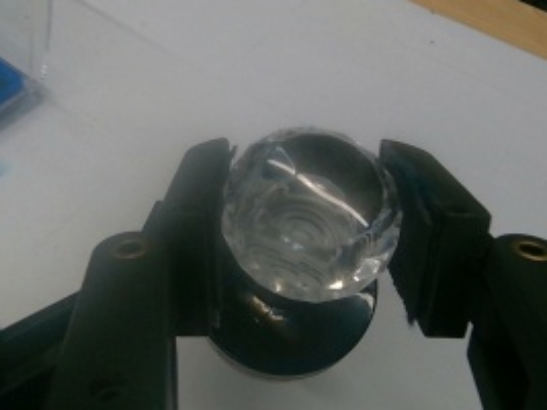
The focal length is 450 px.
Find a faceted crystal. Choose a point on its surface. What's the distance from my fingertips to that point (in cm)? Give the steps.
Where the fingertips would meet: pixel (302, 198), depth ≈ 11.2 cm
Faceted crystal: pixel (312, 212), depth ≈ 8.8 cm
Ahead = object depth − fingertip depth = 8.8 − 11.2 = -2.4 cm
Right of the fingertips ≈ 0.0 cm
Down from the fingertips ≈ 0.1 cm
Distance = √(ahead² + right² + down²) = √((-2.4)² + 0.0² + 0.1²) = 2.4 cm
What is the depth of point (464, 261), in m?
0.077
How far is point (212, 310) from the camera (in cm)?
8.0
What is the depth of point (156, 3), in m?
0.300
